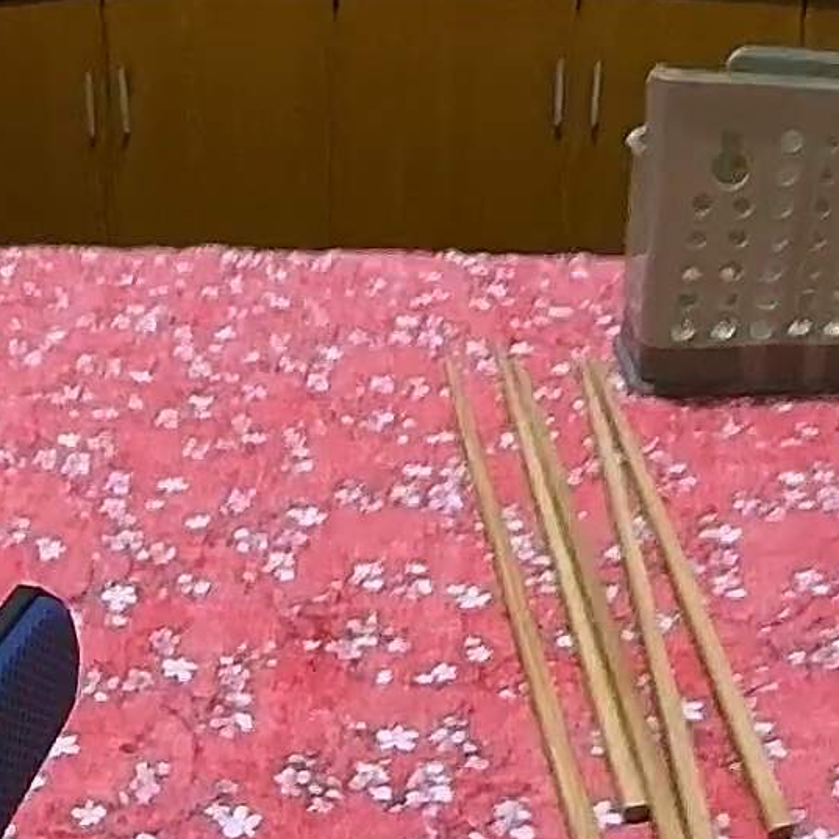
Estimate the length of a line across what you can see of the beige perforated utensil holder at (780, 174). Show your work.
Actual size ≈ 15.7 cm
Opposite edges: (776, 392), (794, 50)
Apparent size = sqrt((794 - 776)^2 + (392 - 50)^2) = 342 px
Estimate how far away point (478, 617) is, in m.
0.288
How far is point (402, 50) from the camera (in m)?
1.475
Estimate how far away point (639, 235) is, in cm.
41.4
